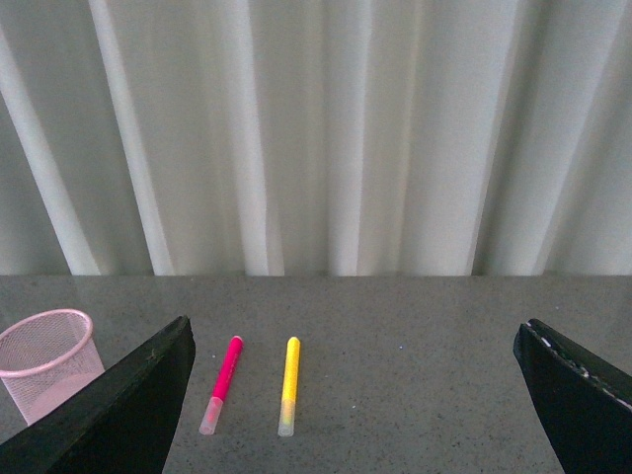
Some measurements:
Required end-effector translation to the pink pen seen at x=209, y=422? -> 118 millimetres left, then 292 millimetres down, then 179 millimetres forward
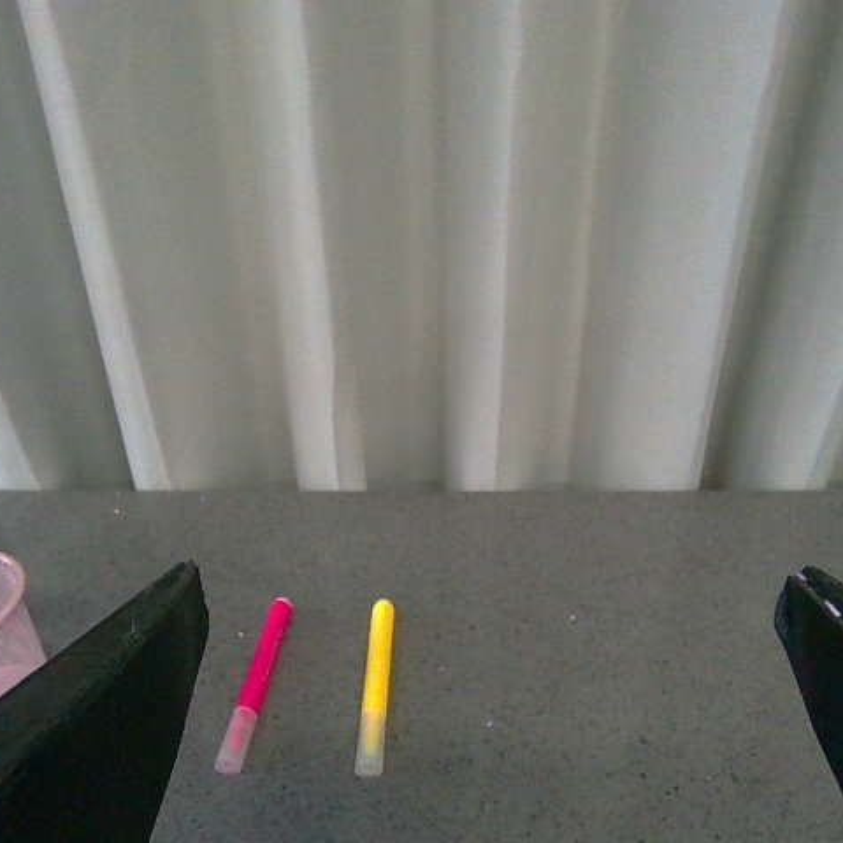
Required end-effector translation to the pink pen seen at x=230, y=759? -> 119 millimetres left, then 293 millimetres down, then 174 millimetres forward
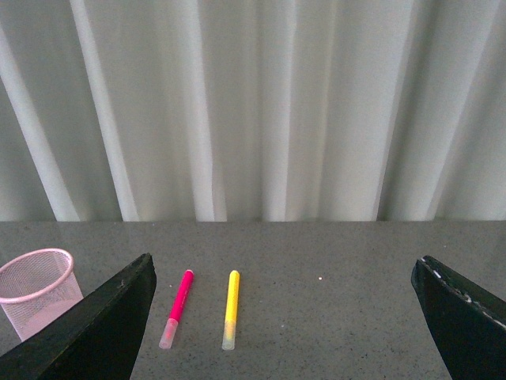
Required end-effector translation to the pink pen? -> 118 millimetres left, then 292 millimetres down, then 188 millimetres forward
